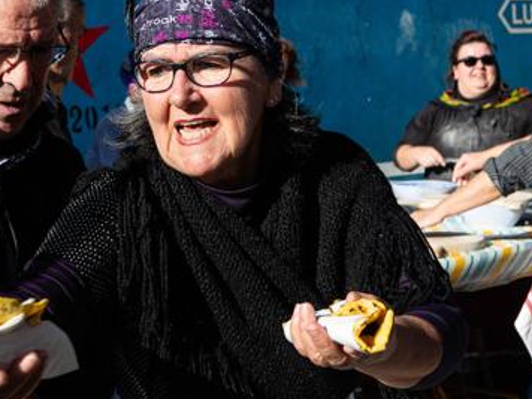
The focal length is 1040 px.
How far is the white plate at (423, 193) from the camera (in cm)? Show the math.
Edges: (391, 186), (456, 186)
True span ~ 31.5 cm
Span in pixels = 456 - 391 = 65 px
Distance from the camera = focal length * true span / span in pixels = 1040 * 31.5 / 65 = 504.0 cm
